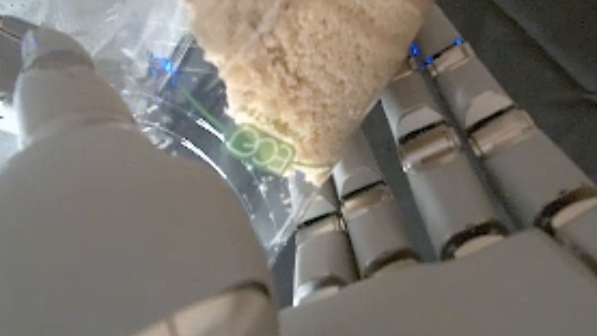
Question: Is the spot at 5,72 out past 89 centimeters from the camera?
Answer: No.

Question: Looking at this photo, what's the depth of the spot at 85,306? A rough figure will do. Tell me briefly.
Answer: Roughly 5 centimeters from the viewpoint.

Question: Out of the spot at 436,158 and the spot at 462,3, which one is the farther away? Answer in a sentence.
Answer: The spot at 462,3 is further away.

